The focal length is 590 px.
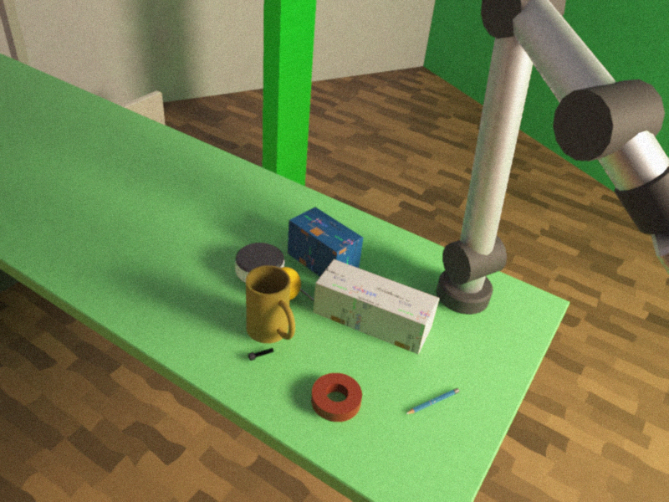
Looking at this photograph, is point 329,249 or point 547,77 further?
point 329,249

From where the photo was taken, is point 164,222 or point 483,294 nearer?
point 483,294

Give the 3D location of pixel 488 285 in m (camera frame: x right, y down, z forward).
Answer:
(0.267, 0.060, 1.015)

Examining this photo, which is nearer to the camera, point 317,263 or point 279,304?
point 279,304

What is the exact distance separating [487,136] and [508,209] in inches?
81.86

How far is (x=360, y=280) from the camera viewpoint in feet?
3.107

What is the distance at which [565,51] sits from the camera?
645mm

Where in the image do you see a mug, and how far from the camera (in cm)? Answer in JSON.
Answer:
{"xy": [268, 306], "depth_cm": 86.6}

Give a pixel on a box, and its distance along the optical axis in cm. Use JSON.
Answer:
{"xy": [375, 305], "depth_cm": 90.6}

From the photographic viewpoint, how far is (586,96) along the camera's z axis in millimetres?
573

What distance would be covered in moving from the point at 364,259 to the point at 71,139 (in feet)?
2.466

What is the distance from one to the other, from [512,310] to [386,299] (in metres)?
0.252

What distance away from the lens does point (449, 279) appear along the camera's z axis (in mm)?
1018

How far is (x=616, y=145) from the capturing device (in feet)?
1.885

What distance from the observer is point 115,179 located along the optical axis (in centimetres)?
123.1

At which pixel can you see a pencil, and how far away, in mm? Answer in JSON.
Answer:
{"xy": [433, 401], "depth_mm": 850}

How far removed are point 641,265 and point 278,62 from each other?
177.8cm

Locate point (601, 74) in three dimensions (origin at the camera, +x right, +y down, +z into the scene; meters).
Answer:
(0.278, -0.184, 0.611)

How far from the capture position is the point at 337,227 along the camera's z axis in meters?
1.036

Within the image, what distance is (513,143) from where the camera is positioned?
2.781ft
